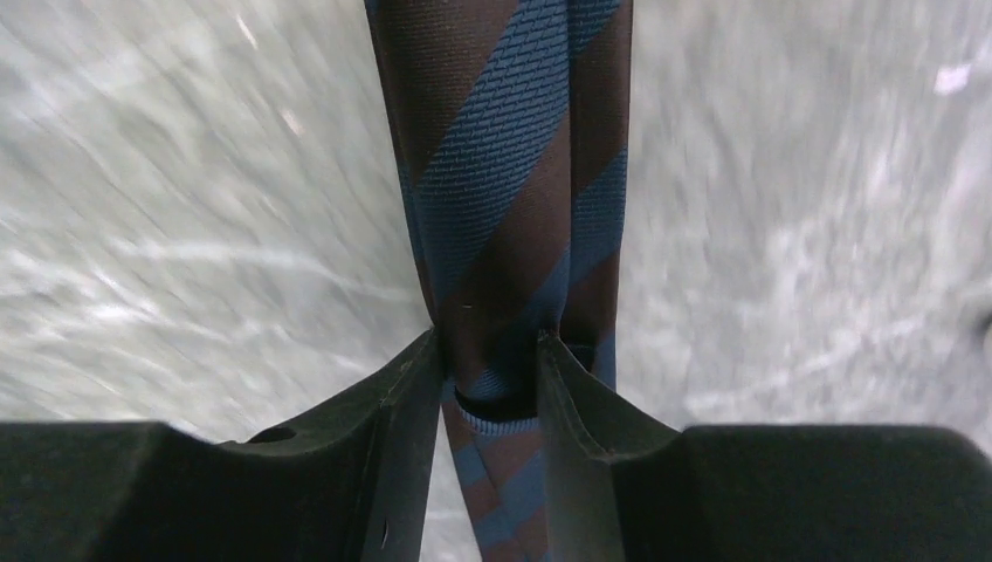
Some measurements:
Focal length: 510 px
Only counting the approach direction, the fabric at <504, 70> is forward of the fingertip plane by 10 mm.
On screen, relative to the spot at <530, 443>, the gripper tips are higher.
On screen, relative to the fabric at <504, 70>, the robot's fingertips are lower.
